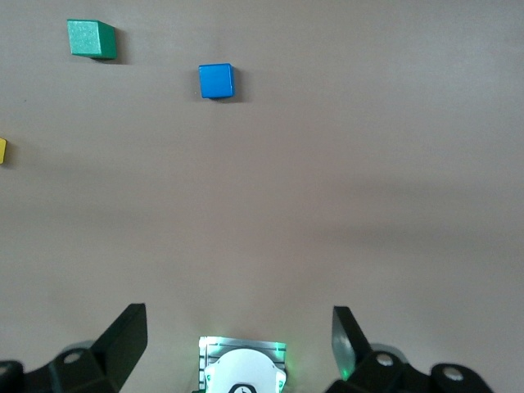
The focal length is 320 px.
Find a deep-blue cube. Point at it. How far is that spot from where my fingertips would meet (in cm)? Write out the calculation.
Where the fingertips would meet: pixel (243, 313), depth ~ 16.4 cm
Deep-blue cube: pixel (217, 79), depth ~ 49.9 cm
Forward = object depth - fingertip depth = 49.9 - 16.4 = 33.5 cm
Right of the fingertips ~ -6.3 cm
Down from the fingertips ~ -24.6 cm
Total distance = sqrt(forward**2 + right**2 + down**2) = sqrt(33.5**2 + (-6.3)**2 + (-24.6)**2) = 42.0 cm
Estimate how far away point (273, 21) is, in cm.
51.3
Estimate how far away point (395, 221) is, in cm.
61.5
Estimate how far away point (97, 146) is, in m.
0.585
